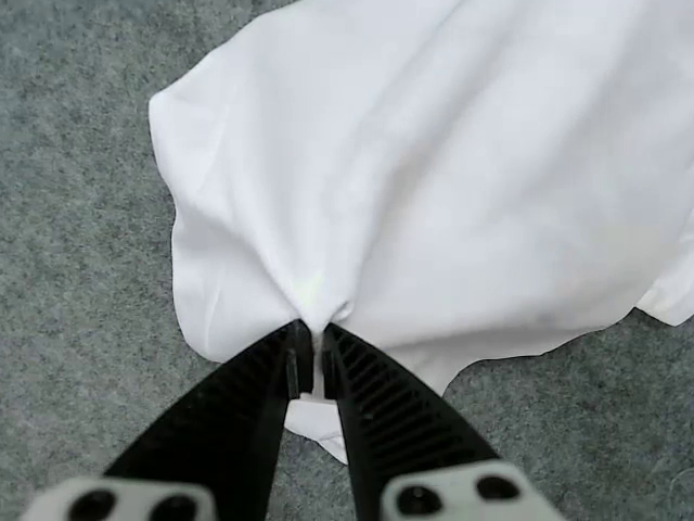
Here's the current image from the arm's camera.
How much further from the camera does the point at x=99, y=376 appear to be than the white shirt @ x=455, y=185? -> 8.2 centimeters
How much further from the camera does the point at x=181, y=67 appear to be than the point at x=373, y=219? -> 7.2 centimeters
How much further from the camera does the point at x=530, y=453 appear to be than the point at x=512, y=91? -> 8.9 centimeters
